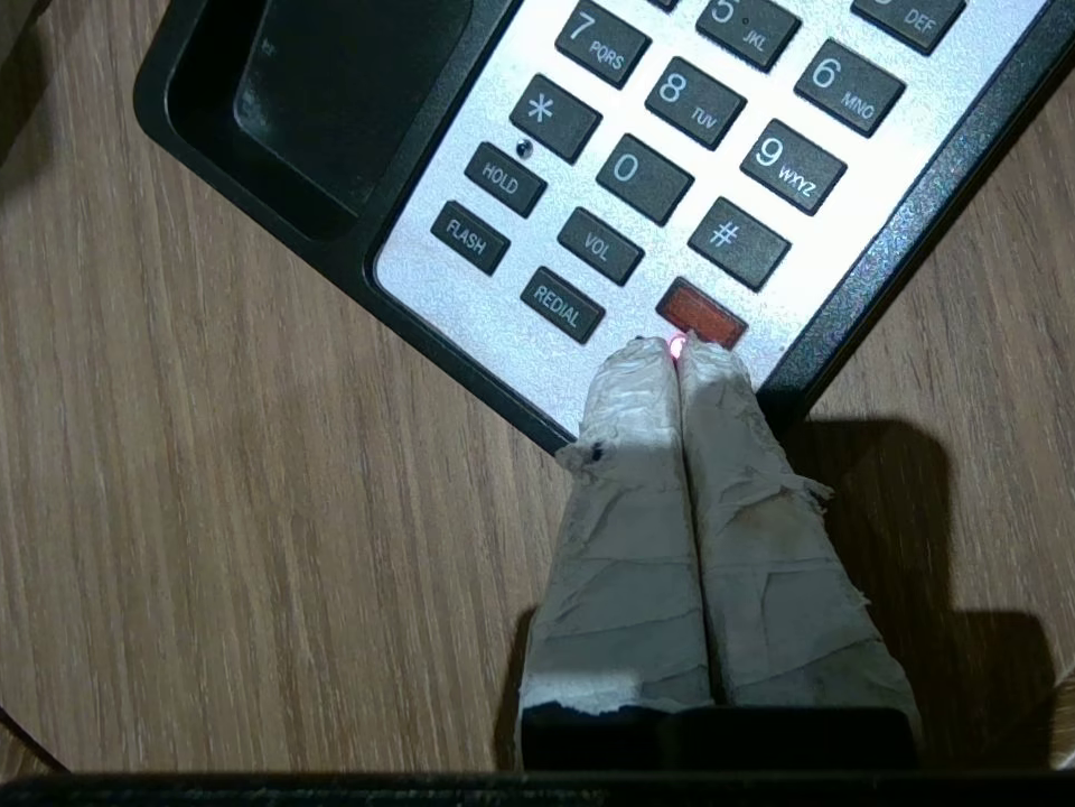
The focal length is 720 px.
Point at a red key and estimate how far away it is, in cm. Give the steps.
Pixel: (703, 314)
Edges: (666, 293), (736, 342)
Apparent size = √((736 - 666)² + (342 - 293)²) = 85 px
Physical size ≈ 1.5 cm
Depth = focal length · physical size / apparent size = 720 · 1.5 / 85 = 12.7 cm
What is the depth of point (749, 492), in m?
0.086
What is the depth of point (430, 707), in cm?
16.9
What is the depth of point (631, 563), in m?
0.080
